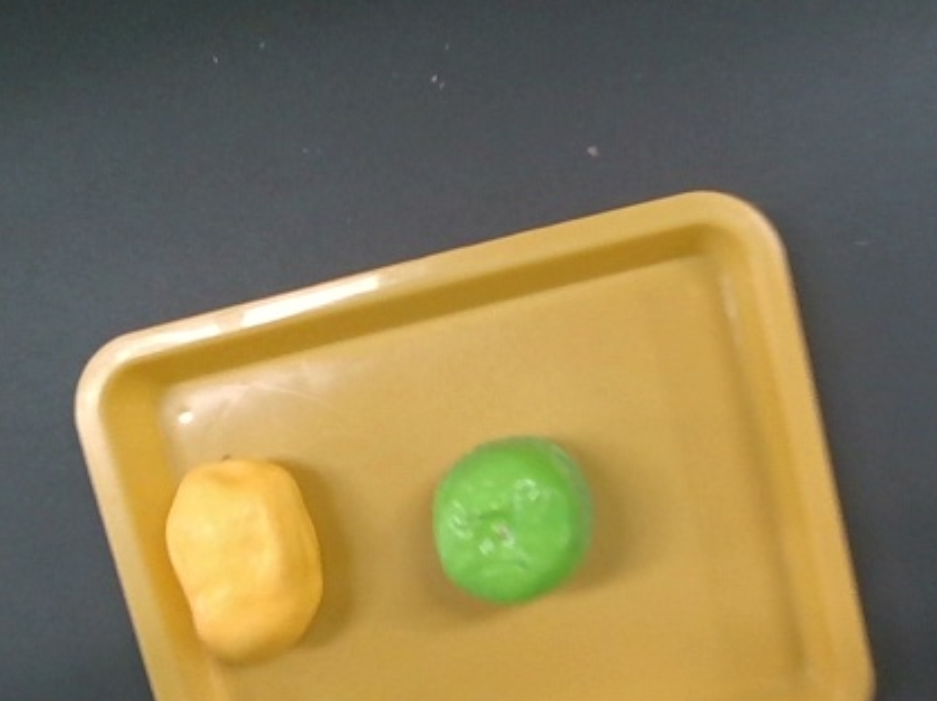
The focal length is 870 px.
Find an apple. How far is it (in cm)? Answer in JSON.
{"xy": [512, 518], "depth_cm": 34.9}
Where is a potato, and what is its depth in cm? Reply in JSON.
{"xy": [240, 558], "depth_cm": 35.9}
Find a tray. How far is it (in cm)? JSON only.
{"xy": [734, 390], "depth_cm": 40.7}
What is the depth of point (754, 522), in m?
0.413
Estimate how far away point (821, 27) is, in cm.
39.4
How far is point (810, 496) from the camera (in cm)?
38.7
